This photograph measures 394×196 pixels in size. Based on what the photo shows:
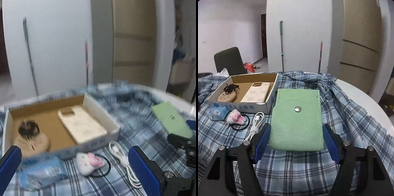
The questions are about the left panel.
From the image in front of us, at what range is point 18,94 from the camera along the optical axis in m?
1.261

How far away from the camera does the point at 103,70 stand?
1.303m

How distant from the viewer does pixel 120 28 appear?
95.7 centimetres

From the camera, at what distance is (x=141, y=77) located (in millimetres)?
1278

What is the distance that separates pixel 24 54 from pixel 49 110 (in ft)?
3.585

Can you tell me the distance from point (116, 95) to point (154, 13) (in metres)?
1.151

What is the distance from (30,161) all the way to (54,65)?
4.220 ft

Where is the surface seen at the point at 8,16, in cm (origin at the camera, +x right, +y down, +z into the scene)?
(-83.3, -86.1, 87.1)

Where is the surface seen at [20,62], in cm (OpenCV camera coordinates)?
(-78.7, -38.8, 114.2)

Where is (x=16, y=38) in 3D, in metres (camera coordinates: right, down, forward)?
(-0.787, -0.633, 1.015)

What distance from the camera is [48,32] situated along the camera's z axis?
1.149 m

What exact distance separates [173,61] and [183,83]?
0.544m

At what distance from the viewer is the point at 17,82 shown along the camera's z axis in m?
1.207

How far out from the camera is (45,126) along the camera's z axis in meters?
0.306

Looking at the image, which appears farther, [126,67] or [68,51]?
[68,51]

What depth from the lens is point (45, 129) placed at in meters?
0.296

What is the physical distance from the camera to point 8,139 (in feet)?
0.732

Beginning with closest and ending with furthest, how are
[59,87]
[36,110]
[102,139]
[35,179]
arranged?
[35,179] → [102,139] → [36,110] → [59,87]

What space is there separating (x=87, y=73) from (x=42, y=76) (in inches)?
20.42

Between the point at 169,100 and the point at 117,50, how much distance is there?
2.238 feet

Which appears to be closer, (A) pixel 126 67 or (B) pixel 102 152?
(B) pixel 102 152

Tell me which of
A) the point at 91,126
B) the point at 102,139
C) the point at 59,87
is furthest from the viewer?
the point at 59,87

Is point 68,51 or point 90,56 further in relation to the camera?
point 90,56
